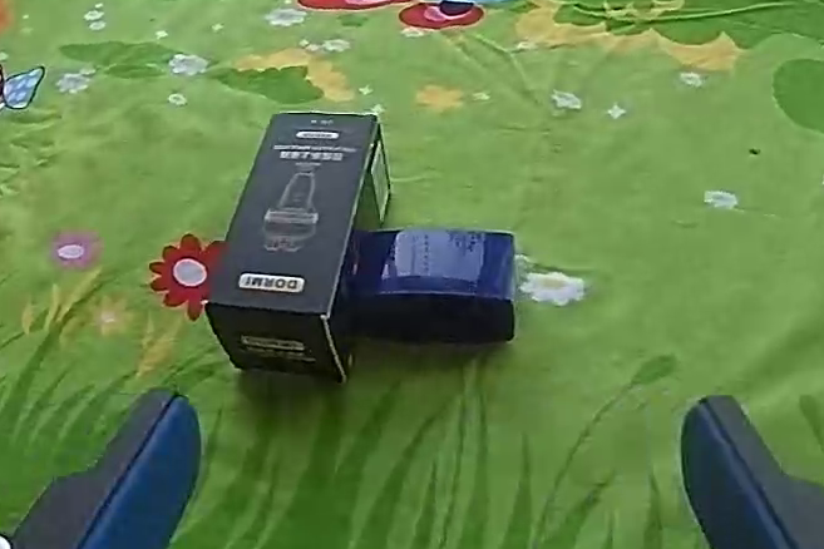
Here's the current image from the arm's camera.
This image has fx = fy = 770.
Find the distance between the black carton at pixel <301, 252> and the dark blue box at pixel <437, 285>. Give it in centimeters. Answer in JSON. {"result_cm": 4.1}
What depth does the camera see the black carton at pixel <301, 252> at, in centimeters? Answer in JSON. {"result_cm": 22.4}
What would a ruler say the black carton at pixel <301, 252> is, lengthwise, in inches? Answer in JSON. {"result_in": 3.5}
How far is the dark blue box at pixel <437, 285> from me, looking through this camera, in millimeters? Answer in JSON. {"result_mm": 229}
